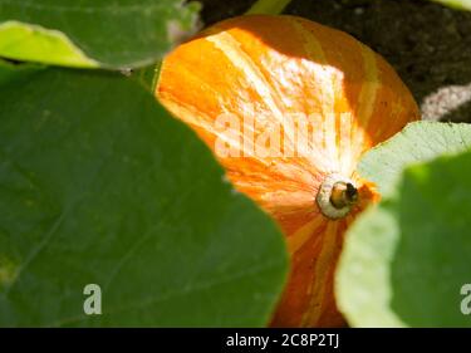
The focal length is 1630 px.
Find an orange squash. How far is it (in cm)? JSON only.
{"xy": [292, 133], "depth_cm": 95.3}
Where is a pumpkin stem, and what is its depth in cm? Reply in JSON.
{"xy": [337, 196], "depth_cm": 94.3}
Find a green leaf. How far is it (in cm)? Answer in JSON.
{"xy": [417, 150], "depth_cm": 94.6}
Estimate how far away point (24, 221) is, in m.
0.848
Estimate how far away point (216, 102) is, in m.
0.953
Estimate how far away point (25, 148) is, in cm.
85.8
